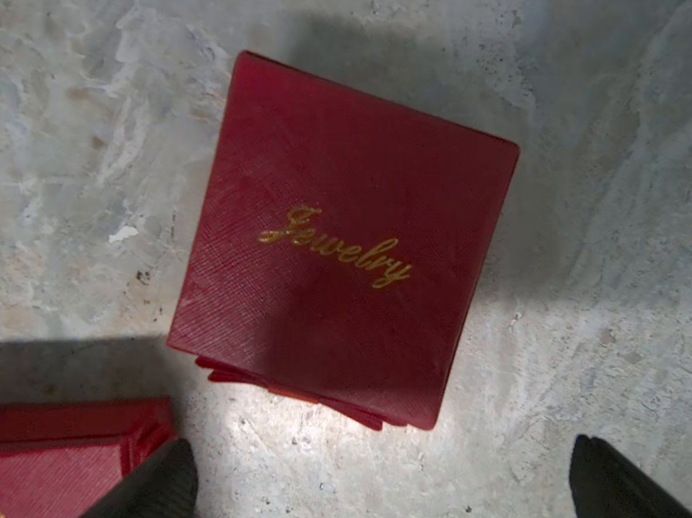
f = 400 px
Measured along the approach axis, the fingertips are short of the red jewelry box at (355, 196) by 4 cm.
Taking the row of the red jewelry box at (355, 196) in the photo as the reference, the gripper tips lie below it.
